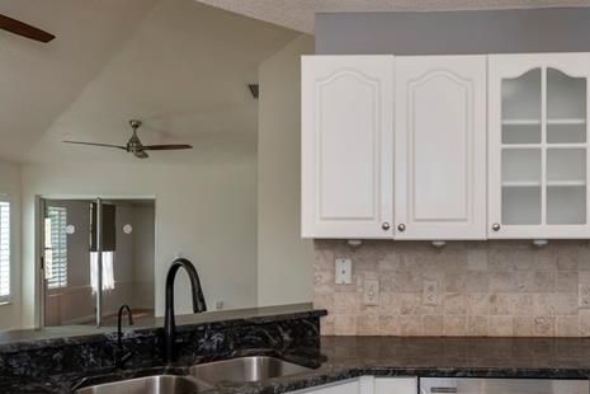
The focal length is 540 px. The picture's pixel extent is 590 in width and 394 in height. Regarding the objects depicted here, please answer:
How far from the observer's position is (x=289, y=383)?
1.69 m

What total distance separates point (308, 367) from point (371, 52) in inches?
56.4

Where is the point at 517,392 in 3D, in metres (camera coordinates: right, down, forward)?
(0.78, 0.69, 1.76)

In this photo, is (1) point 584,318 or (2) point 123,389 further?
(1) point 584,318

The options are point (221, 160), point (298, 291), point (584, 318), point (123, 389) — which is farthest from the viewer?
point (221, 160)

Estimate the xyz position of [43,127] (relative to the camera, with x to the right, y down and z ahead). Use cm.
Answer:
(-279, -76, 675)

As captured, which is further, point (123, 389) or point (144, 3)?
point (144, 3)

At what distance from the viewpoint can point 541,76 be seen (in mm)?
2140

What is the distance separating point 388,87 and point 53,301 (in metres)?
6.94

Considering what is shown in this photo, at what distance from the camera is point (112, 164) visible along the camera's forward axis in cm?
814

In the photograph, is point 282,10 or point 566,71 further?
point 282,10

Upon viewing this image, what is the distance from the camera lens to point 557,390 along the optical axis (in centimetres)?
173

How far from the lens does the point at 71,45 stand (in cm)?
498

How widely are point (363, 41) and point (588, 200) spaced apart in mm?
1220

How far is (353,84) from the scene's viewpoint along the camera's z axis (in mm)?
2277

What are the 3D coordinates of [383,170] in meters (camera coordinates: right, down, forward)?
(0.38, -0.10, 2.23)

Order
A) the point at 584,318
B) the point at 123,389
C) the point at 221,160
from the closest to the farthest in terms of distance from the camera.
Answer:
the point at 123,389
the point at 584,318
the point at 221,160

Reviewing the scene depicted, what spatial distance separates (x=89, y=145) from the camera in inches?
273

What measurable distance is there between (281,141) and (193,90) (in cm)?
176

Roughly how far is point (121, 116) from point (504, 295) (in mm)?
5131

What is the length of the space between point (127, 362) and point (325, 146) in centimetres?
112

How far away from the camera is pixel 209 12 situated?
4.44 metres

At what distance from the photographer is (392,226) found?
222 centimetres
